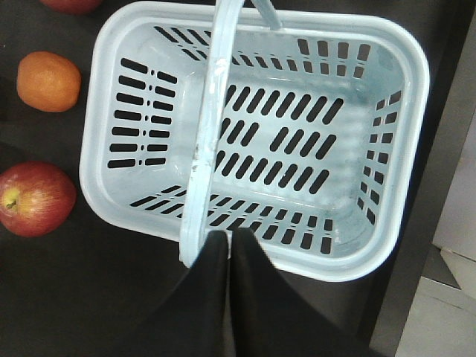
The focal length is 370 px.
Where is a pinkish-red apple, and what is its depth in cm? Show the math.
Pixel: (37, 193)
Endpoints: (38, 161), (38, 236)
Size in pixels = 236 - 161 = 75 px
Real size ≈ 9.2 cm
Depth = focal length * real size / size in pixels = 370 * 9.2 / 75 = 45.4 cm
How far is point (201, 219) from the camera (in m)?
0.149
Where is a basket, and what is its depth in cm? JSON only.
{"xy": [280, 132], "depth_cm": 42.7}
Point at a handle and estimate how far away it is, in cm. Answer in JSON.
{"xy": [207, 119], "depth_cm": 15.8}
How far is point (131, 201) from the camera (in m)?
0.356
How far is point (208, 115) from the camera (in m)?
0.156
